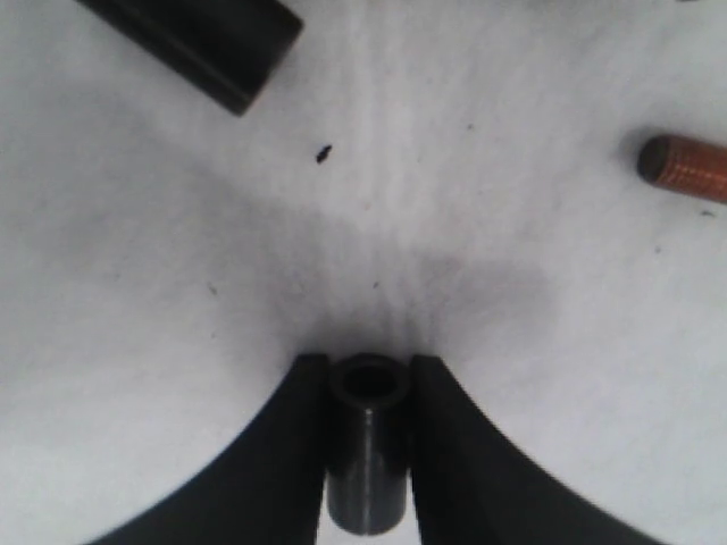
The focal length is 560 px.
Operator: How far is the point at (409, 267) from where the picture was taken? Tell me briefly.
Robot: From the lens, the point at (409, 267) is about 114 mm away.
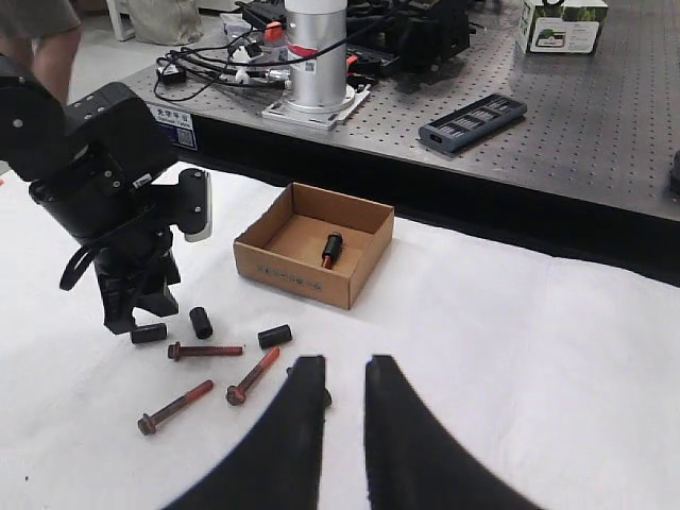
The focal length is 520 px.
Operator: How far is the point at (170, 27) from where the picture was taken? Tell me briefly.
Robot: From the lens, the point at (170, 27) is about 3640 mm away.
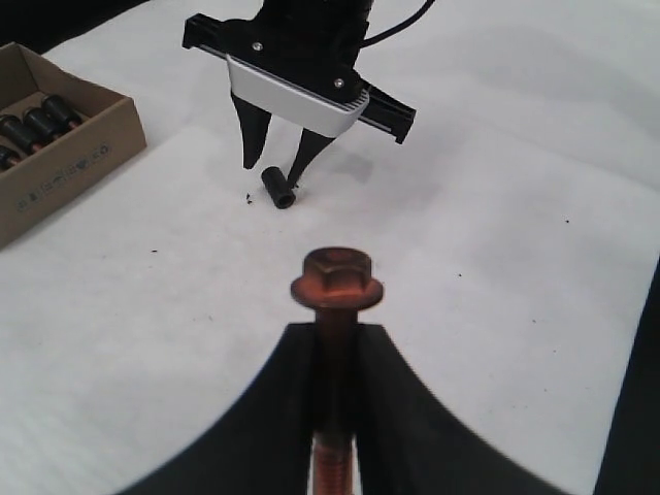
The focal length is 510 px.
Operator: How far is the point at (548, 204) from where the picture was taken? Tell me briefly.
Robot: From the lens, the point at (548, 204) is about 414 mm away.
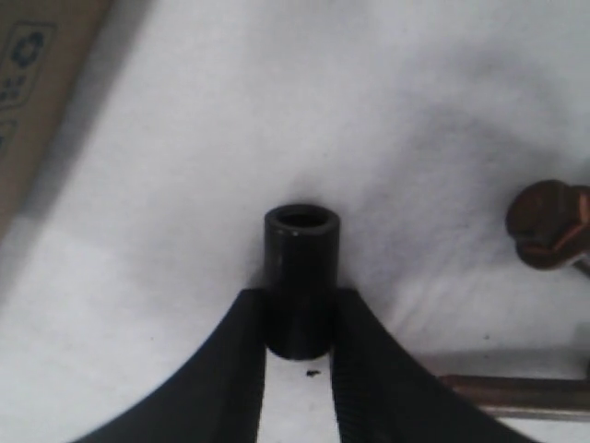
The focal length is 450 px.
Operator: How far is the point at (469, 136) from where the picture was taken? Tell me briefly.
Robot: From the lens, the point at (469, 136) is about 100 mm away.
